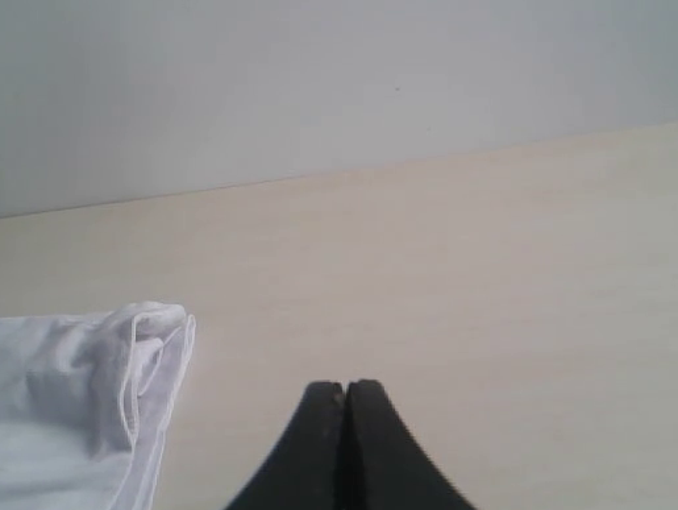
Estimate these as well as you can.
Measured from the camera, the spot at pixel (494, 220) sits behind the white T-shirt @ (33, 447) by 20 centimetres.
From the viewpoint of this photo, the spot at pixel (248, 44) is 60 centimetres away.
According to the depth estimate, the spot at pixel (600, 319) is 43 centimetres from the camera.
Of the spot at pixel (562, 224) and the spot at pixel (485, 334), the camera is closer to the spot at pixel (485, 334).
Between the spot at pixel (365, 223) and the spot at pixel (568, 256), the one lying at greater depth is the spot at pixel (365, 223).
